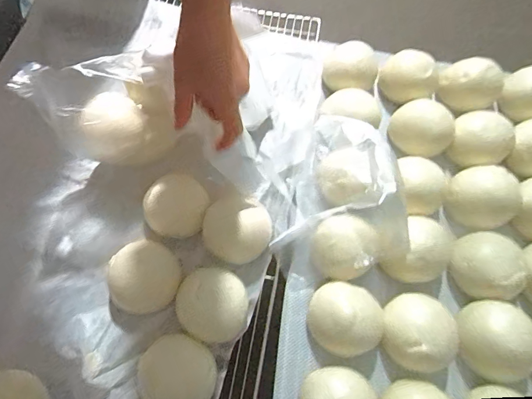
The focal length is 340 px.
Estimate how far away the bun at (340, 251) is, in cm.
41.4
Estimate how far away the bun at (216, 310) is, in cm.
39.1
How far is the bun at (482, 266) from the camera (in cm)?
42.6
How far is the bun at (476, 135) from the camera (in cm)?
48.8
